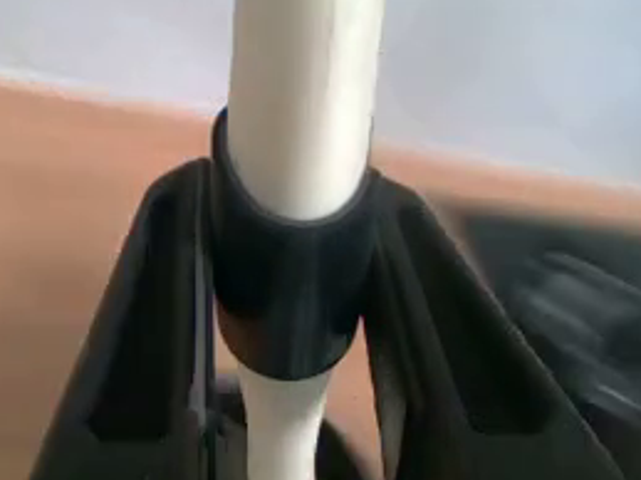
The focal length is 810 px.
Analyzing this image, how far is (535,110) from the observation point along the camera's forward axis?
1.026m

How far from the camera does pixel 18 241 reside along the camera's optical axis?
0.617 m

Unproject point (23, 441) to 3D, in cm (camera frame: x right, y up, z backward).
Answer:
(-19.8, -13.4, -51.5)

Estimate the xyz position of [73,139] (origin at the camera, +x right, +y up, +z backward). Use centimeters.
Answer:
(-22.9, 9.3, -72.1)

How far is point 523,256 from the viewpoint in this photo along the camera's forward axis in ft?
3.239

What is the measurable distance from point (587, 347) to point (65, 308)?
561 millimetres

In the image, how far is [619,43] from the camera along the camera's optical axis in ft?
3.169

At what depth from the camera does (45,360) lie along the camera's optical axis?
1.847ft

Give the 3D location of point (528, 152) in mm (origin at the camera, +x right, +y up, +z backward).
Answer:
(266, 116, -1095)

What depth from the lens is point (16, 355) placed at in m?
0.552

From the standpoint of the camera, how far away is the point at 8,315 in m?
0.570

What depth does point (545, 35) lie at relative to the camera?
0.919m

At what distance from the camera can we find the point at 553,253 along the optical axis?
3.372 feet
